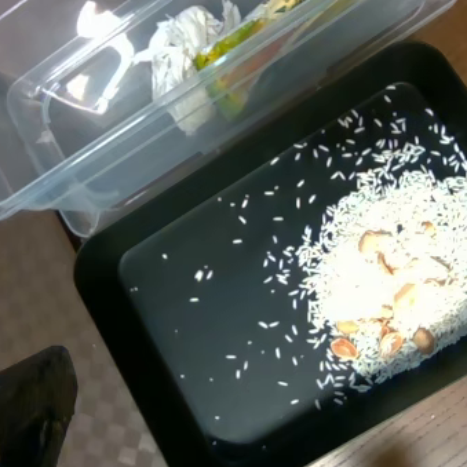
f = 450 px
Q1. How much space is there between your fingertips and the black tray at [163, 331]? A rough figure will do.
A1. 24 centimeters

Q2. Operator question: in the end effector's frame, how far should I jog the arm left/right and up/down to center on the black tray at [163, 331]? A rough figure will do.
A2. left by 9 centimeters, then down by 13 centimeters

